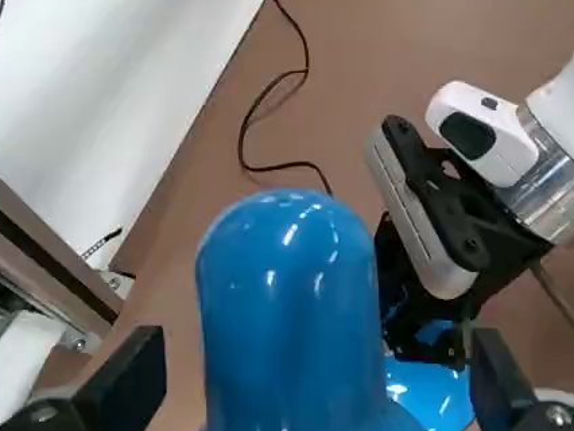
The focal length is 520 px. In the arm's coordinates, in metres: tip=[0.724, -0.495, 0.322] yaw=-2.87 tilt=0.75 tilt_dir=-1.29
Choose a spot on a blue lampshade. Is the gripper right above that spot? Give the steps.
Blue lampshade: at (293, 307)
Where the gripper would land: (321, 335)
Gap right in the image ≈ -0.006 m
Gap up in the image ≈ -0.002 m
Image right, in the arm's axes = (cos(yaw), sin(yaw)) = (cos(-2.87), sin(-2.87)) = (-0.963, -0.268)
Image up, in the arm's axes = (-sin(yaw), cos(yaw)) = (0.268, -0.963)
Move = gap right × image right + gap up × image up = -0.006 × (-0.963, -0.268) + (-0.002) × (0.268, -0.963) = (0.005, 0.004) m
Target = tip + move = (0.724, -0.495) + (0.005, 0.004) = (0.729, -0.491) m
Length of the move = √(0.005² + 0.004²) = 0.006 m
Lined up (within 0.02 m)? 0.006 < 0.02, so yes
